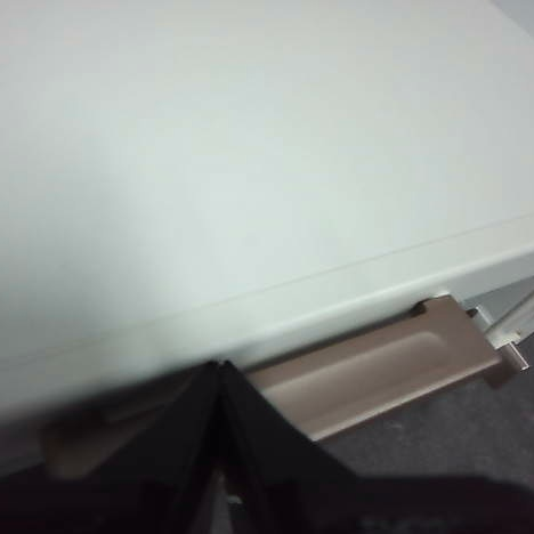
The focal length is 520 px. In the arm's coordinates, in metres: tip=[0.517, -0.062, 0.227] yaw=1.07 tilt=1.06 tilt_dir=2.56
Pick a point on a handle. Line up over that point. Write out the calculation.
Handle: pixel (381, 378)
Going straight down, the gripper lands at: (223, 399)
Error right in the image ≈ 0.048 m
Error up in the image ≈ 0.016 m
Image right, in the arm's axes = (cos(yaw), sin(yaw)) = (cos(1.07), sin(1.07)) = (0.480, 0.877)
Image up, in the arm's axes = (-sin(yaw), cos(yaw)) = (-0.877, 0.480)
Move = error right * image right + error up * image up = 0.048 * (0.480, 0.877) + 0.016 * (-0.877, 0.480) = (0.009, 0.050) m
Goal = tip + move = (0.517, -0.062) + (0.009, 0.050) = (0.526, -0.012) m
Distance to move = sqrt(0.009^2 + 0.050^2) = 0.051 m
Lined up before the move (within 0.02 m)? 0.051 >= 0.02, so no
